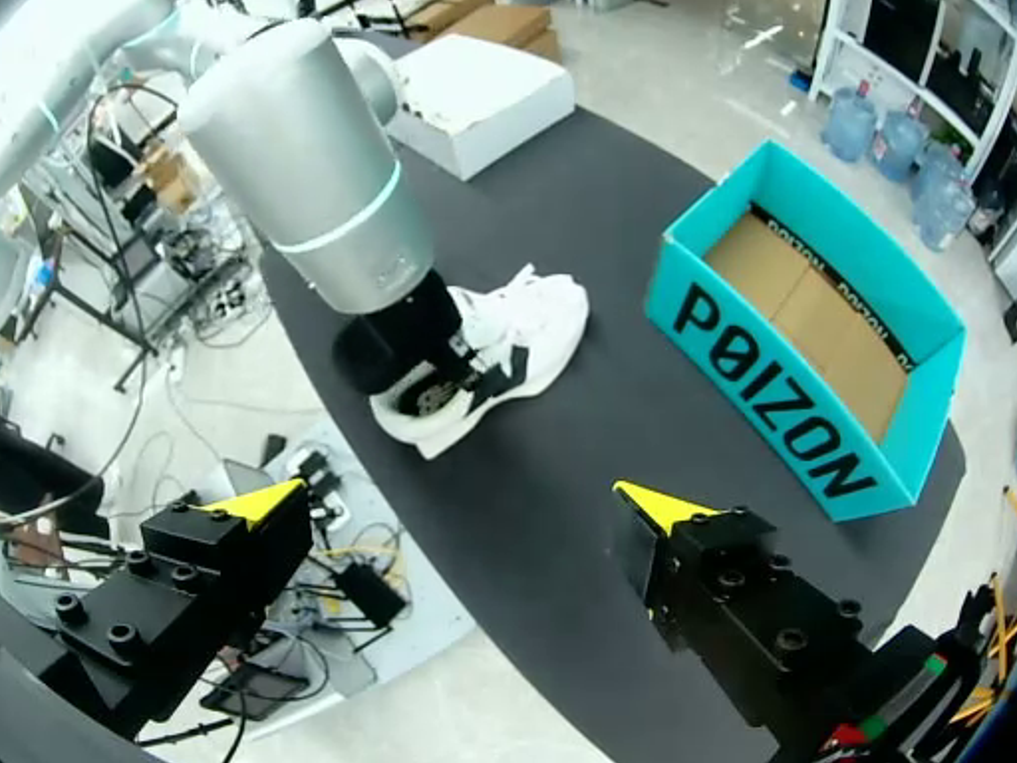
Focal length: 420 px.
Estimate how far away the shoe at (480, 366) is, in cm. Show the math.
Real size ≈ 25.9 cm
Endpoints: (419, 451), (546, 276)
Size in the image = sqrt((546 - 419)^2 + (451 - 276)^2) = 216 px
Distance = focal length * real size / size in the image = 420 * 25.9 / 216 = 50.4 cm
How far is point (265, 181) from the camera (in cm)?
19.2
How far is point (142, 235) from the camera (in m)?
1.554
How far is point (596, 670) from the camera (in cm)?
34.8
